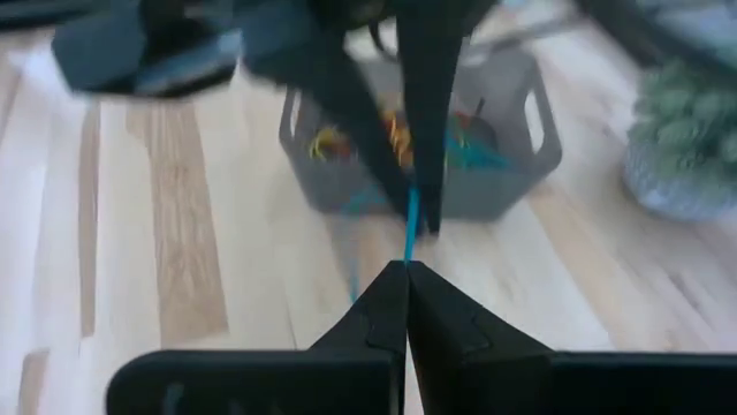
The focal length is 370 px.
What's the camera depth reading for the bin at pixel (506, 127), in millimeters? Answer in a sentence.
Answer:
In camera coordinates, the bin at pixel (506, 127) has a depth of 357 millimeters.
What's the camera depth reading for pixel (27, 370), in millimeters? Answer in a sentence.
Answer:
In camera coordinates, pixel (27, 370) has a depth of 247 millimeters.
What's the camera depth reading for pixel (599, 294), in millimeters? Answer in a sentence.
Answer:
In camera coordinates, pixel (599, 294) has a depth of 293 millimeters.
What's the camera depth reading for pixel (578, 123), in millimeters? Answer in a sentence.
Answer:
In camera coordinates, pixel (578, 123) has a depth of 385 millimeters.
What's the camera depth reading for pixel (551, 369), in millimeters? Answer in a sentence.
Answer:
In camera coordinates, pixel (551, 369) has a depth of 36 millimeters.
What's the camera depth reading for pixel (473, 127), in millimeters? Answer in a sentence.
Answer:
In camera coordinates, pixel (473, 127) has a depth of 373 millimeters.
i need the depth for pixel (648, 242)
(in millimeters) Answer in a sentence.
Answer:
From where the picture was taken, pixel (648, 242) is about 318 millimeters away.
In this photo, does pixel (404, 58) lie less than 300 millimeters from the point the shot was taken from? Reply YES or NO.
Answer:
YES
